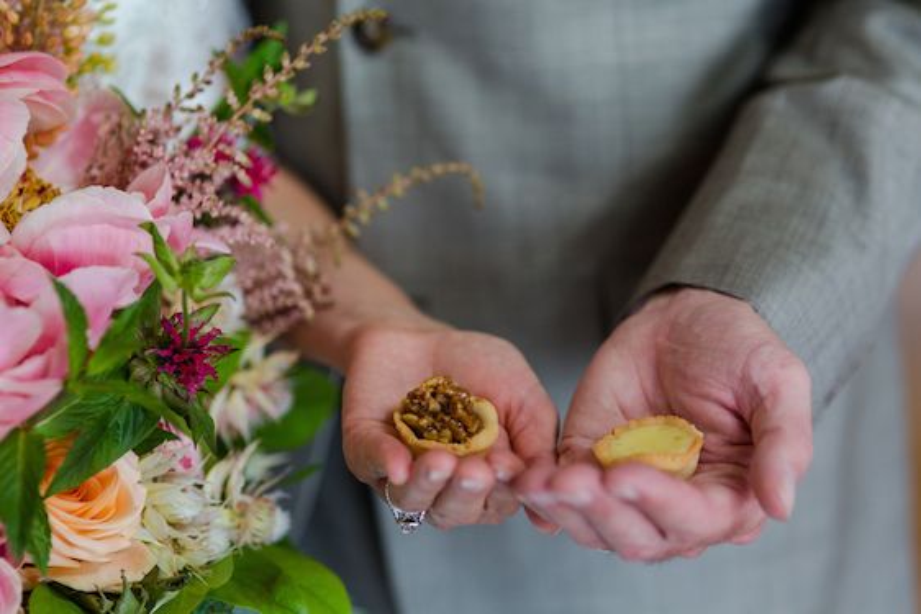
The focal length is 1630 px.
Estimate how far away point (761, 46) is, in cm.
96.7
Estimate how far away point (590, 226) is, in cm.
97.8
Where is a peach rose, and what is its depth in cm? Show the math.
Location: (97, 526)
Edge pixels: (66, 444), (99, 588)
Size in pixels = √((99 - 66)² + (588 - 444)²) = 148 px
Real size ≈ 5.6 cm
Distance from the camera = focal length × real size / size in pixels = 1630 × 5.6 / 148 = 61.7 cm
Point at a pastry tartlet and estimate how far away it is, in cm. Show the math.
Location: (653, 444)
Edge pixels: (595, 444), (702, 446)
Size in pixels = √((702 - 595)² + (446 - 444)²) = 107 px
Real size ≈ 4.5 cm
Distance from the camera = focal length × real size / size in pixels = 1630 × 4.5 / 107 = 68.6 cm
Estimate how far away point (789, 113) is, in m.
0.904
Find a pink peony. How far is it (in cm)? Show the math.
Location: (104, 226)
Edge pixels: (12, 244), (190, 213)
Size in pixels = √((190 - 12)² + (244 - 213)²) = 181 px
Real size ≈ 6.6 cm
Distance from the camera = focal length × real size / size in pixels = 1630 × 6.6 / 181 = 59.4 cm
